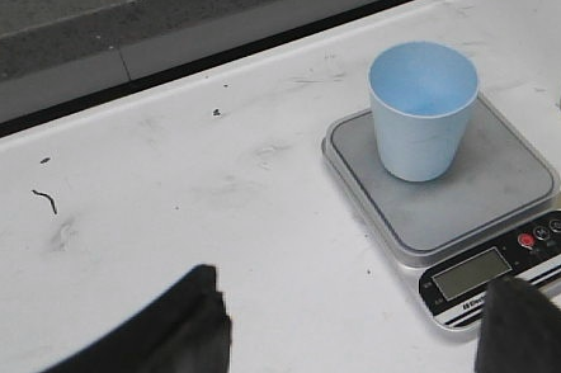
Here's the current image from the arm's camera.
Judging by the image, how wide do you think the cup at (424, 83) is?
6.4 cm.
